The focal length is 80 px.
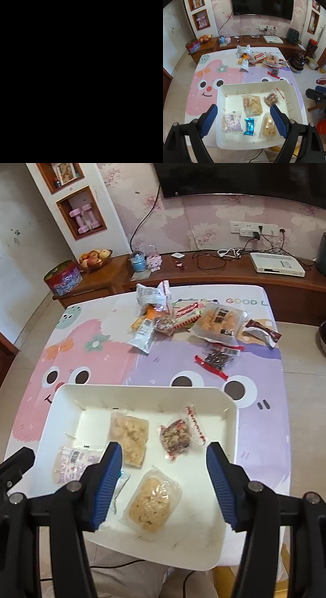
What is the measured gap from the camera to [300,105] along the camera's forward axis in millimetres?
314

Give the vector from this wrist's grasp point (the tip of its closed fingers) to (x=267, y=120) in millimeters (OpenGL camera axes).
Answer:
(100, -116, -148)

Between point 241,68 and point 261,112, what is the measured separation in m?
0.278

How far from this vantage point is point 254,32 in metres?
1.315

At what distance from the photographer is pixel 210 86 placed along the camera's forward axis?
0.410 meters

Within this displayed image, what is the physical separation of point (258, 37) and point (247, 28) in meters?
0.286

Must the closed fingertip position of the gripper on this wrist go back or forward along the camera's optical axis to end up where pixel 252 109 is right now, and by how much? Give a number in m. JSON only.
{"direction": "forward", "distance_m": 0.163}

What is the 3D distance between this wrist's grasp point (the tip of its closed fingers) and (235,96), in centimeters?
23.8

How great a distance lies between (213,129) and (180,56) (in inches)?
101.07

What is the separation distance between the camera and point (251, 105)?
0.302 m

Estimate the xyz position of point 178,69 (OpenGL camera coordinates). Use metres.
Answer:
(-1.845, 0.373, -1.565)

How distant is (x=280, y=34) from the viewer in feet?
4.289

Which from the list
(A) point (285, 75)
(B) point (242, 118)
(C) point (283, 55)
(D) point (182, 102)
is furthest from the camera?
(C) point (283, 55)

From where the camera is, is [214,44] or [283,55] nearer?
[214,44]

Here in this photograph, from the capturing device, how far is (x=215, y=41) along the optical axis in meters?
1.091

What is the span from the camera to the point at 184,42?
1.735 meters

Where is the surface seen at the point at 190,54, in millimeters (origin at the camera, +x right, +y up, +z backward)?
(-902, 470, -1022)

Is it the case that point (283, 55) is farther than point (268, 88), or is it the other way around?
point (283, 55)

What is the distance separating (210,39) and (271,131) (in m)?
1.540

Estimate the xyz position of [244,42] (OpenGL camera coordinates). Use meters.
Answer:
(-0.001, 0.654, -1.192)

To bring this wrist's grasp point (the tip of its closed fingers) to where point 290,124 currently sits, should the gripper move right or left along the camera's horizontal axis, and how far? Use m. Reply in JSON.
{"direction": "right", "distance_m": 0.054}

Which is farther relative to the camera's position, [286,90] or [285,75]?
[285,75]

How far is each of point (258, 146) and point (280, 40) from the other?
1.509m

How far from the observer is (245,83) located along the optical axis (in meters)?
0.310

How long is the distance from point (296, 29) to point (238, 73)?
176.6cm

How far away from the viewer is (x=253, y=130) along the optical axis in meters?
0.263

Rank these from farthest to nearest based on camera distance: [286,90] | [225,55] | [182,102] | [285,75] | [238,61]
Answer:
[182,102], [225,55], [238,61], [285,75], [286,90]
